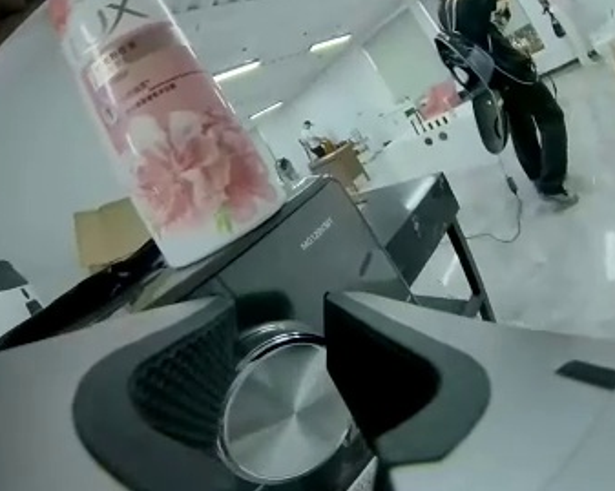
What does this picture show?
A gripper's jaws are positioned around a metallic knob on a dark appliance, with a floral-patterned bottle above it and a bright room behind.
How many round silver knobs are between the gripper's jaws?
One
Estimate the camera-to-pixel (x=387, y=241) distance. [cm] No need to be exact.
71 cm
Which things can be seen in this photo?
A gripper, a silver knob, a dark appliance, a pink and white bottle, a dark table, a cardboard-coloured object, ceiling lights and a person in dark trousers.
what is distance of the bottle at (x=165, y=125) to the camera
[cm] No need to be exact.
11 cm
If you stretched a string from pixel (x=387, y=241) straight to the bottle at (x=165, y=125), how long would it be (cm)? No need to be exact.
67 cm
